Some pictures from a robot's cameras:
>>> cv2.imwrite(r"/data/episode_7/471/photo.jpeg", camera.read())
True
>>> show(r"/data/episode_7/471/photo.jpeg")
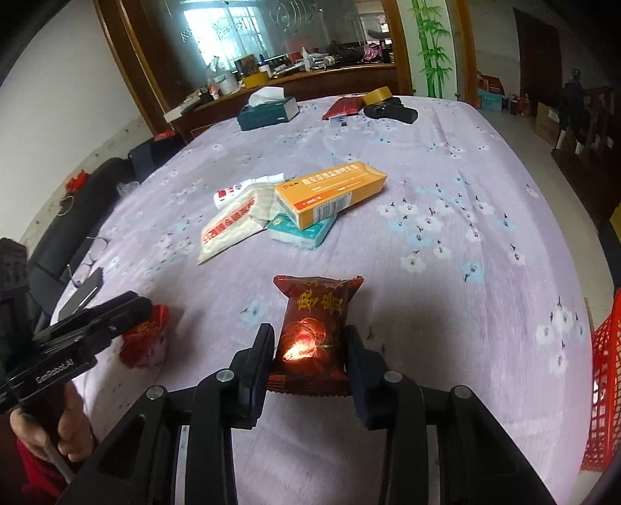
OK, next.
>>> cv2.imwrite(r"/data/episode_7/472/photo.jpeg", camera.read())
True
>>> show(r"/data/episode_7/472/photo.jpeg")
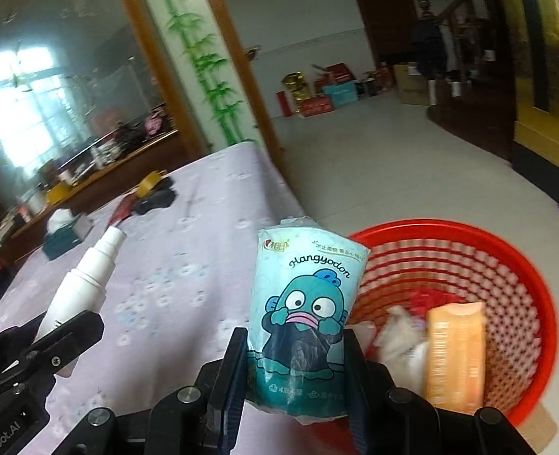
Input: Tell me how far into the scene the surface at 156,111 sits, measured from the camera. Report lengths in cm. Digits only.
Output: 99.0
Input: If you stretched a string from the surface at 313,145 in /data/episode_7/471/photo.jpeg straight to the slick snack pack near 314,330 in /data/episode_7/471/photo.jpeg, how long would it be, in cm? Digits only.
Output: 35.6
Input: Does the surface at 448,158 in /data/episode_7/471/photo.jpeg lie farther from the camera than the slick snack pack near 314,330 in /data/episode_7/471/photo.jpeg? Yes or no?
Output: Yes
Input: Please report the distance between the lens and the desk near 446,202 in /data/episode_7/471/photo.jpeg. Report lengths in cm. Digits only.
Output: 21.6
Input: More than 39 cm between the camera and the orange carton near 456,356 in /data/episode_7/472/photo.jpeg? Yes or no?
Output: No
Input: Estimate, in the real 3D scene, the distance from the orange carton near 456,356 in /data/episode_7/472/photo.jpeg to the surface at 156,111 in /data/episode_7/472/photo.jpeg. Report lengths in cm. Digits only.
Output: 111.7
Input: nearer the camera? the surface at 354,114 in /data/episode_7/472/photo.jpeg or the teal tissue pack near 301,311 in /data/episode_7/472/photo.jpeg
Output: teal tissue pack near 301,311 in /data/episode_7/472/photo.jpeg
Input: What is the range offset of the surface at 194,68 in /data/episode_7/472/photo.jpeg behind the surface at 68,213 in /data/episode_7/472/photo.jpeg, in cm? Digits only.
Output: 32.8
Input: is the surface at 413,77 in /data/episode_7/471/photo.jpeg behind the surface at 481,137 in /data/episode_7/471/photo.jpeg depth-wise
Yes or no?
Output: Yes
